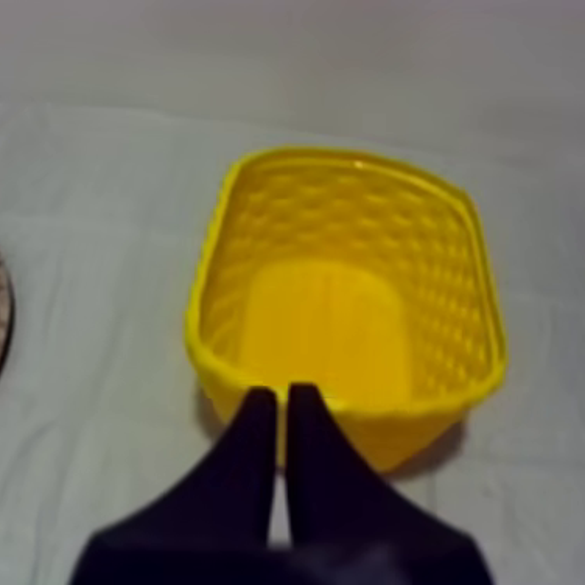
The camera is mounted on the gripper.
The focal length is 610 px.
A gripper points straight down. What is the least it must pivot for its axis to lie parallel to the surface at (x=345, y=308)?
89 degrees

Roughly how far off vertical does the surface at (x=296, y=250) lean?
15 degrees

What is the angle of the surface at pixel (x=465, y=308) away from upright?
13 degrees

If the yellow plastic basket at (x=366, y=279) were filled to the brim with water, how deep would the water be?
10.6 centimeters

